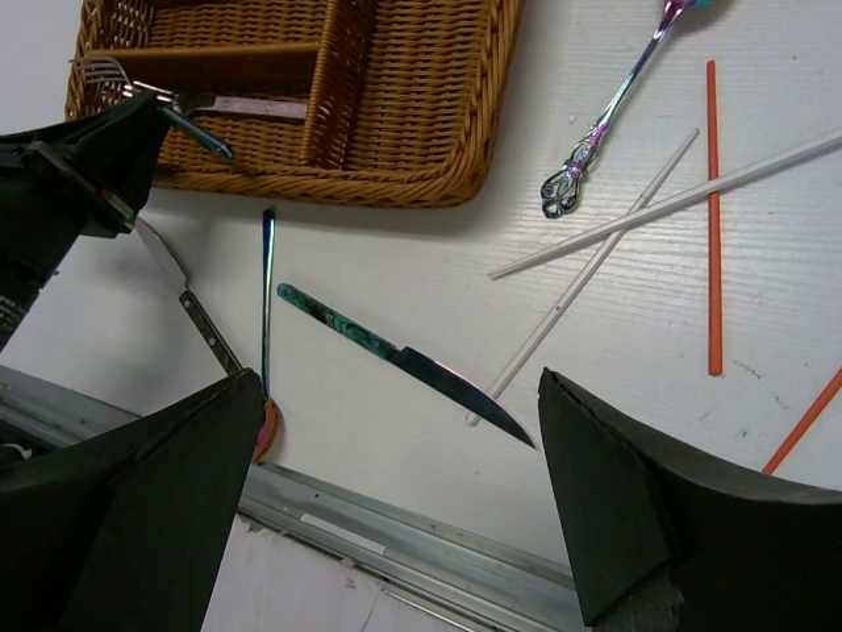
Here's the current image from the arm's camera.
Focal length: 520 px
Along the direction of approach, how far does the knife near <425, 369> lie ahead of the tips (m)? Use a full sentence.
Along the tool axis, the knife near <425, 369> sits beyond the tool tip by 0.124 meters.
